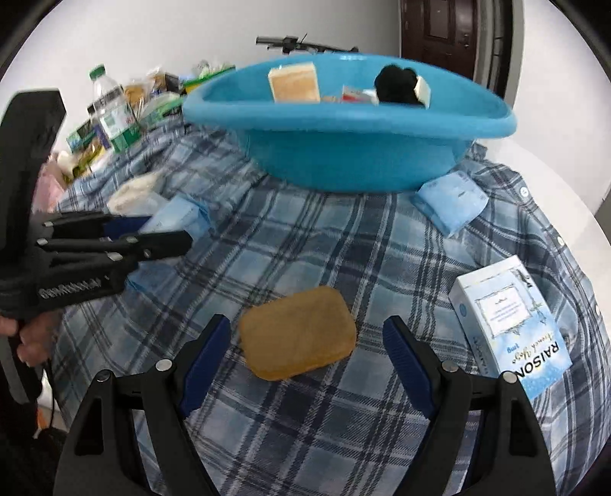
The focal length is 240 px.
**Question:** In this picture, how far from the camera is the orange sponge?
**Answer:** 4.6 in.

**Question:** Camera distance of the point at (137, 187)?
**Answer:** 9.0 in.

